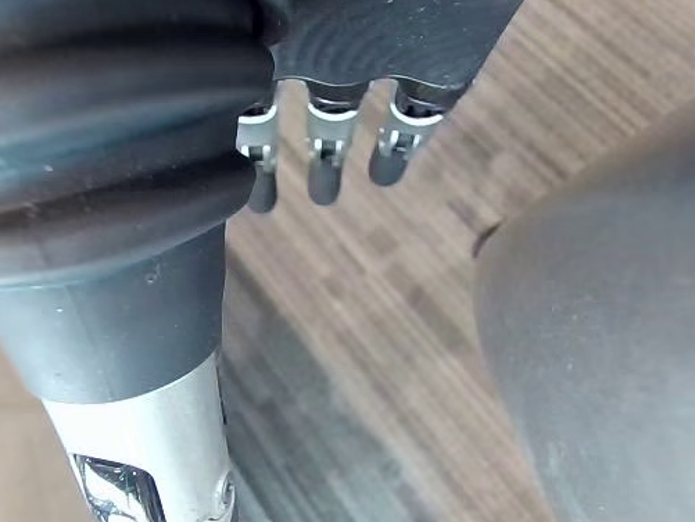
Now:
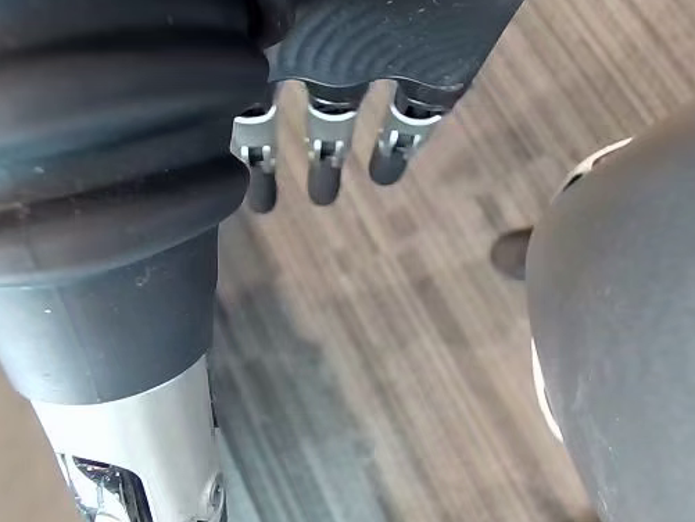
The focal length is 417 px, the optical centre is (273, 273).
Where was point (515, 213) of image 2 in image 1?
[485, 211]
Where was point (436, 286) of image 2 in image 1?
[426, 295]
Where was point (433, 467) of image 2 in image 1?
[463, 476]
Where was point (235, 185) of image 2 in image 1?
on the gripper
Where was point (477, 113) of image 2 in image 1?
hidden
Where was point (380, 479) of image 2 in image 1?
[414, 500]
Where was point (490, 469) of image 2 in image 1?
[520, 468]
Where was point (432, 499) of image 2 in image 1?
[469, 510]
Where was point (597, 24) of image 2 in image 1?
[521, 25]
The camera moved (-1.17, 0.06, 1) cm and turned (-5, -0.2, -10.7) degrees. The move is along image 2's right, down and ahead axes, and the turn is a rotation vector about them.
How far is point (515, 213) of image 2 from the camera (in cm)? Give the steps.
Match in image 1: (485, 211)
Lens distortion: small
Corrected for the turn = (485, 211) rotated by (5, 0.2, 10.7) degrees = (501, 215)
Parallax in x = 501 - 515 = -14 px
Pixels from centre = 501 - 273 = 228 px
Depth = (focal length * move right - pixels from centre * move ahead) / parallax = (417 * (-1.17) - 228 * 1) / (-14) = (-487.89 - 228) / (-14) = -715.89 / (-14) = 51.1 cm
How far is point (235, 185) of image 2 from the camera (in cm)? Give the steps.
Match in image 1: it moves with the camera, so can't triangulate
Depth by eye ≈ 6.2 cm
